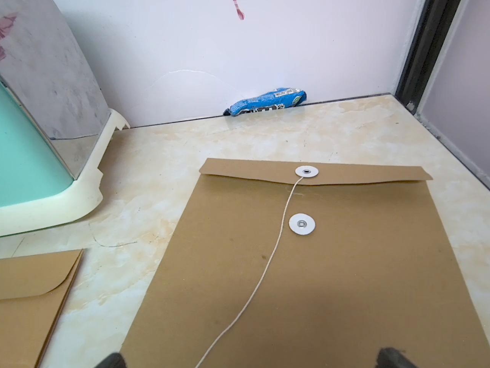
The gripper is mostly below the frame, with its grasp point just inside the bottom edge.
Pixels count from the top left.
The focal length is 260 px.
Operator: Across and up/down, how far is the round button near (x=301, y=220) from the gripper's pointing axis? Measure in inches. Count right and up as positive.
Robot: (2, -1)
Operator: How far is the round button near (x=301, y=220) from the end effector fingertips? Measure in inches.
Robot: 7
